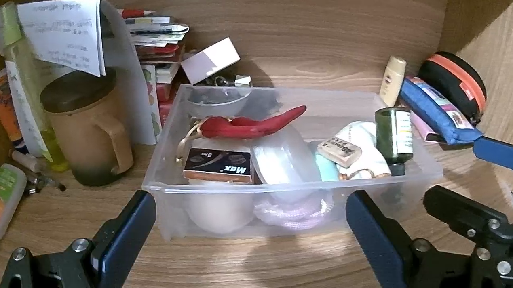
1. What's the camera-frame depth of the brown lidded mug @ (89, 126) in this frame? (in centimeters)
Roughly 19.0 centimeters from the viewpoint.
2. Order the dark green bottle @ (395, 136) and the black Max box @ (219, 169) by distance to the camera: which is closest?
I'd say the black Max box.
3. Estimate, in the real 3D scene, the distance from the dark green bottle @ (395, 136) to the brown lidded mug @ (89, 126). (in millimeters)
Estimated: 281 millimeters.
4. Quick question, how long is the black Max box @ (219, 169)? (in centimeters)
That's around 4.7 centimeters.
